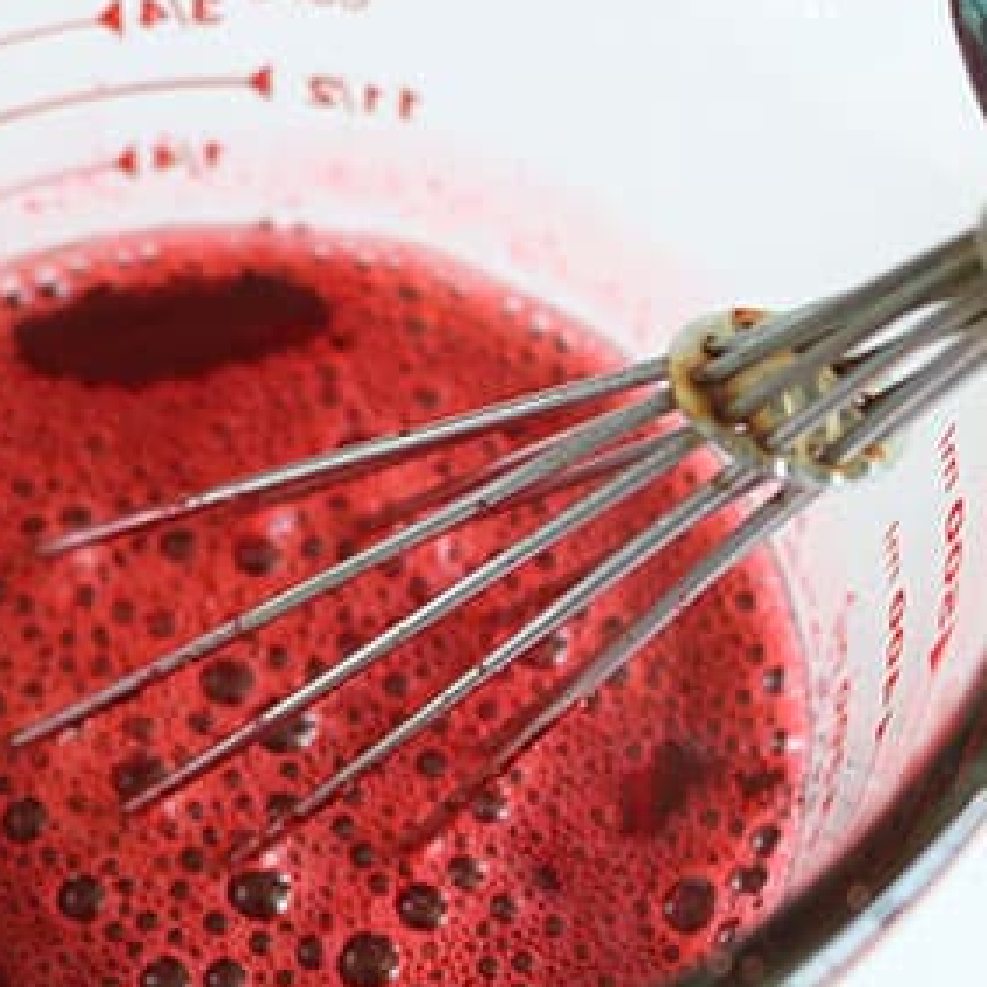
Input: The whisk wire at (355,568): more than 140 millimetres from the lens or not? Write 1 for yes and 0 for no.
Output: 1
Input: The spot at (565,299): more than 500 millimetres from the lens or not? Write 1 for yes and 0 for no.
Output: 0
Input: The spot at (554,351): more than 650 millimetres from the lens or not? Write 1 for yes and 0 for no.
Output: 0
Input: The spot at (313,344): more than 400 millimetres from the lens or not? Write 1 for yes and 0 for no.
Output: 0
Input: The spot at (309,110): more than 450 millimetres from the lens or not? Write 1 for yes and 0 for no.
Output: 0
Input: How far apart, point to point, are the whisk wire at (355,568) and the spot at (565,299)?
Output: That's roughly 6.6 centimetres.
